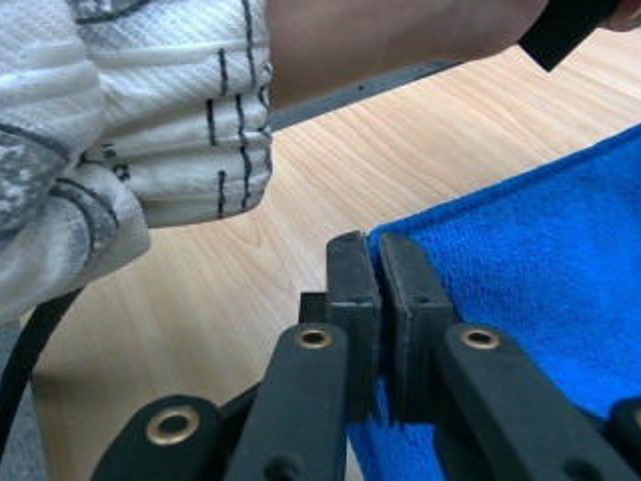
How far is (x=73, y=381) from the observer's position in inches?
8.21

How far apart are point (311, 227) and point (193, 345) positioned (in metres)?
0.10

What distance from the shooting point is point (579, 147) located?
0.31 meters

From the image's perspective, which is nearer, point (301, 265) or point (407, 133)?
point (301, 265)

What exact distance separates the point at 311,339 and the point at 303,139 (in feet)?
0.92

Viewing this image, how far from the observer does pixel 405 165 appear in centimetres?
30.7

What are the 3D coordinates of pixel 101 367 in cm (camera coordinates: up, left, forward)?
(-6.2, 10.6, 21.2)

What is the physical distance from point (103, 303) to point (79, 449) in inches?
3.03

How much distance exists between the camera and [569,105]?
353 millimetres

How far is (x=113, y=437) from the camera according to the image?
0.19 meters

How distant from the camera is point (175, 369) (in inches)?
8.25

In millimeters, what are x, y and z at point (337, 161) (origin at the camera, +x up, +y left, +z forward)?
(57, -13, 314)

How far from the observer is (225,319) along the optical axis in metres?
0.23

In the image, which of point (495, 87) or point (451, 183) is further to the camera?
point (495, 87)

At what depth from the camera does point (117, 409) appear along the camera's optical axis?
0.20 metres

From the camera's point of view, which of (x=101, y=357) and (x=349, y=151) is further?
(x=349, y=151)

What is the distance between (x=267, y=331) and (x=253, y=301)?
0.02 metres
